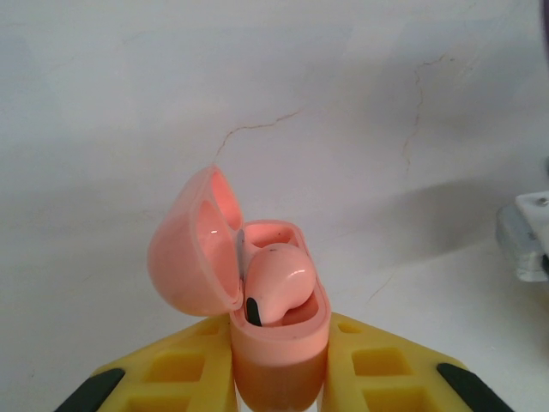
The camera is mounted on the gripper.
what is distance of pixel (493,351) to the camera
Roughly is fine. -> 23 cm
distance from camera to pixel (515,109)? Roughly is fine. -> 37 cm
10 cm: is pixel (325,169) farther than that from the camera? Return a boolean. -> true
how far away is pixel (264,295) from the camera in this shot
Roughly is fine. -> 7 cm
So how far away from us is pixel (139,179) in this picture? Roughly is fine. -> 24 cm
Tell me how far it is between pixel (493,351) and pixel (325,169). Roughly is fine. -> 17 cm
